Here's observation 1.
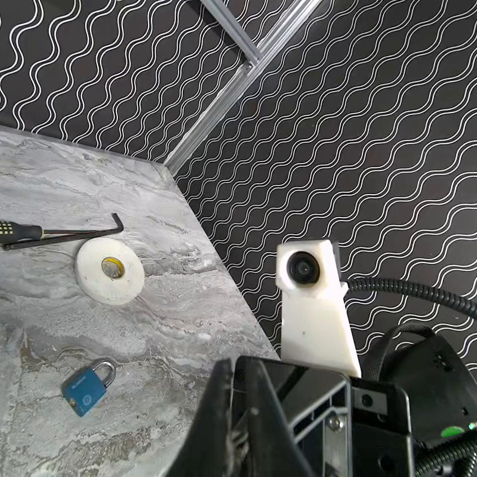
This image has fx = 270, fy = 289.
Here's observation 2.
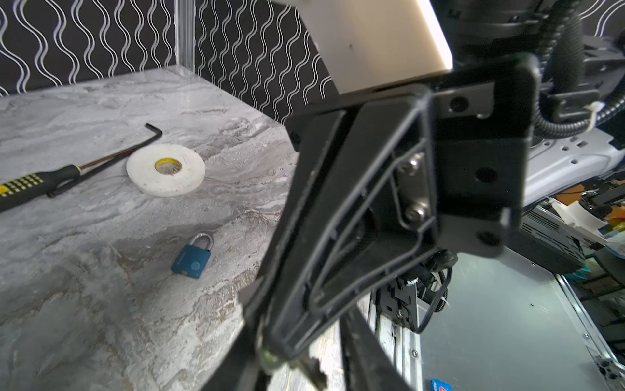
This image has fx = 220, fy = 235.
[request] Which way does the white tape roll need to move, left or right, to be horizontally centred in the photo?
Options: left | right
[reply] right
